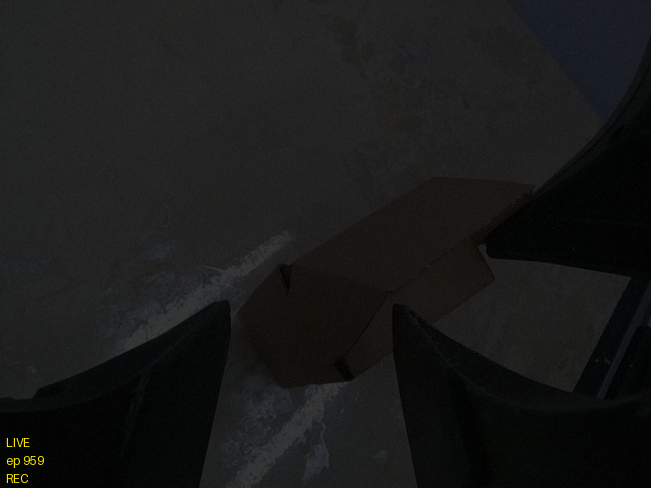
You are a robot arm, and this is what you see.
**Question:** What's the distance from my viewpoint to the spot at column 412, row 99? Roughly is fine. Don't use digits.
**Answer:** Three hundred ninety-four millimetres.

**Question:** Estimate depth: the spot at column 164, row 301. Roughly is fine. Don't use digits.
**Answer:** Two hundred forty-eight millimetres.

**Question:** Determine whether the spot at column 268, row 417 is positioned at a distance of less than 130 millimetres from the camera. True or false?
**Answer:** False.

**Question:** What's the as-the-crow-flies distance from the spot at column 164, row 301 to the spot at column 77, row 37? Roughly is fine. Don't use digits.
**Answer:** Two hundred one millimetres.

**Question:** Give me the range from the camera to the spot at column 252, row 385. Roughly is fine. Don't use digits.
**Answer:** Two hundred fifty-three millimetres.

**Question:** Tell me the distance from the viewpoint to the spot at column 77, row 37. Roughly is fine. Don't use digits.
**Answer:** Two hundred seventy-nine millimetres.

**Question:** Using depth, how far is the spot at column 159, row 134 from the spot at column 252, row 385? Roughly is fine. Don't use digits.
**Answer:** One hundred eighty-six millimetres.

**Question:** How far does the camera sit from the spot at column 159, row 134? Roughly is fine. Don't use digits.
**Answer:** Two hundred eighty millimetres.

